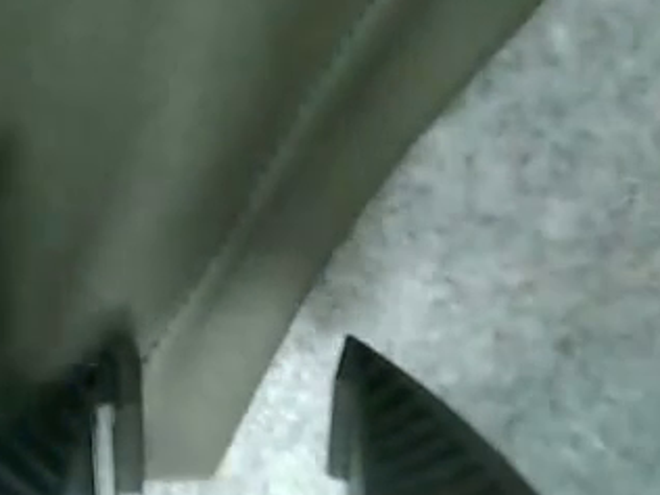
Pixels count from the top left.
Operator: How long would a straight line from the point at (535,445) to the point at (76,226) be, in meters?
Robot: 0.074 m
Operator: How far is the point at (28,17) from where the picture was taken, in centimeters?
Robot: 11.6 cm
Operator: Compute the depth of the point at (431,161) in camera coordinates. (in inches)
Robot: 5.1 in
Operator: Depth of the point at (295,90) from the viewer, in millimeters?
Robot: 118 mm
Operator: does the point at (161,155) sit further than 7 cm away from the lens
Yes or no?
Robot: Yes
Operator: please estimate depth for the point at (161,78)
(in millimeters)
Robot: 118 mm
